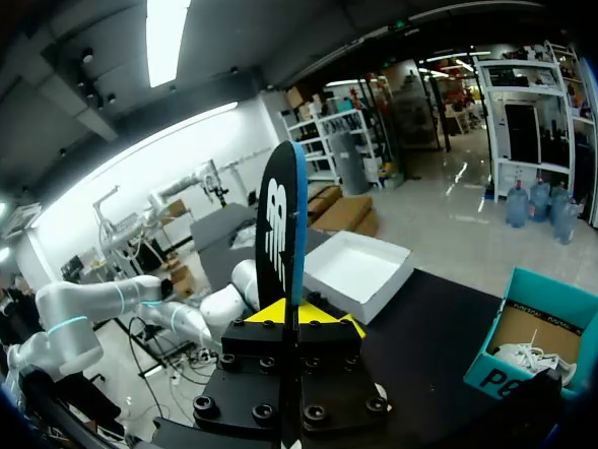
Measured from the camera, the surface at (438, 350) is 41.2 cm away.
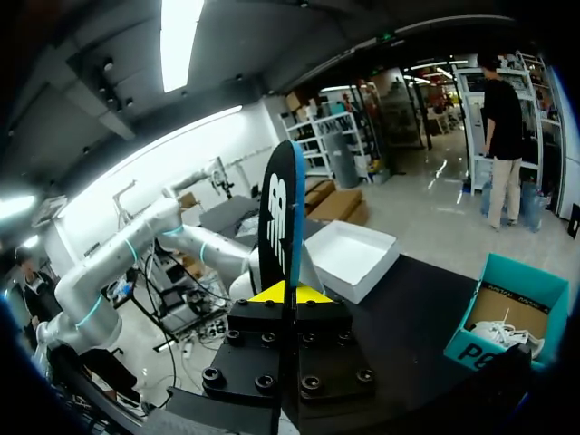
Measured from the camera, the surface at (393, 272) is 64.6 cm away.
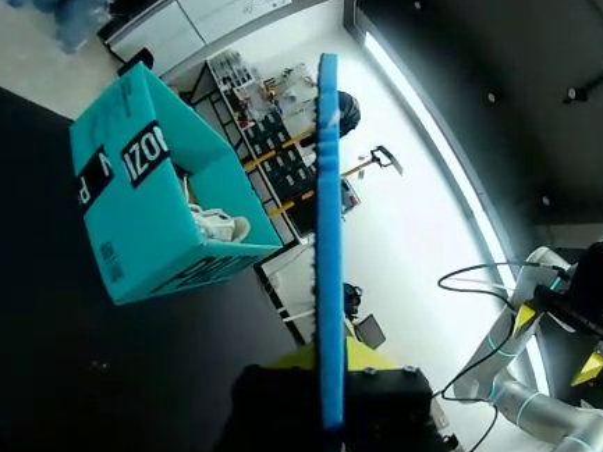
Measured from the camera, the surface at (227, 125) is 339.4 cm away.
